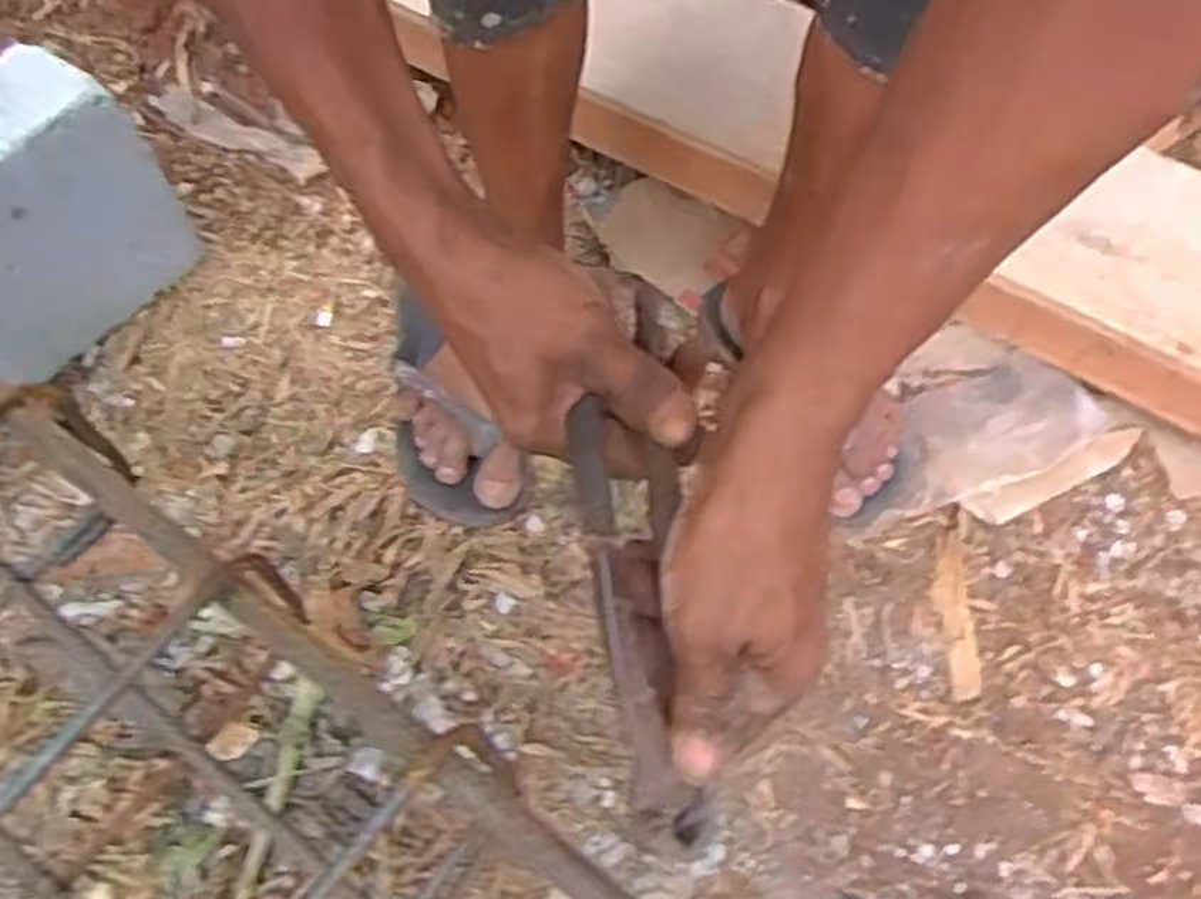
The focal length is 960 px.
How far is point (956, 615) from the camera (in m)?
0.687
